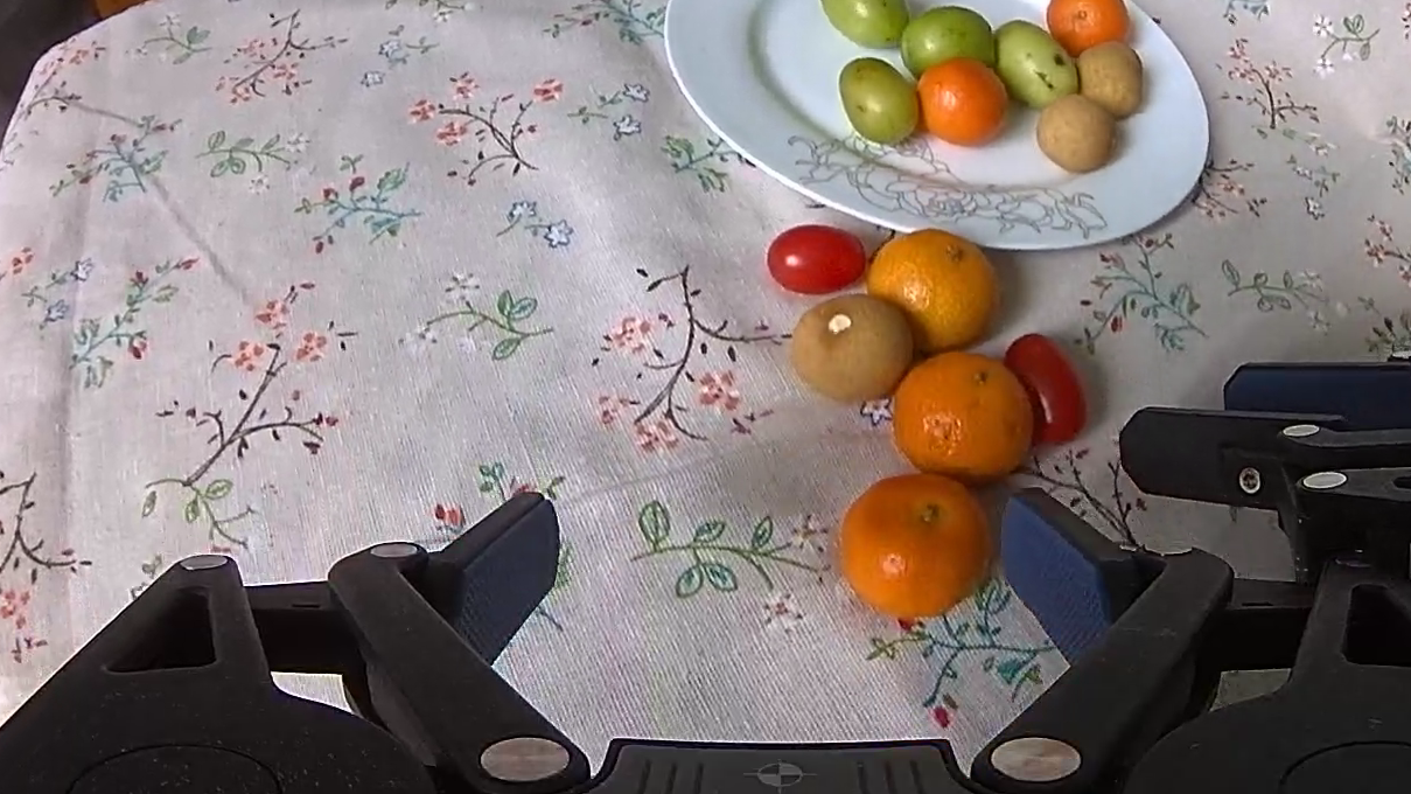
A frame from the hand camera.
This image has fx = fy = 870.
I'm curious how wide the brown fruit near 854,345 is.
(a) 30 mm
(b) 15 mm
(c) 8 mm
(a) 30 mm
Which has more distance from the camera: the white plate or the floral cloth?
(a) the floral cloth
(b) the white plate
(b) the white plate
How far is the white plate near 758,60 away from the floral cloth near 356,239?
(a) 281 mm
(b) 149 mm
(b) 149 mm
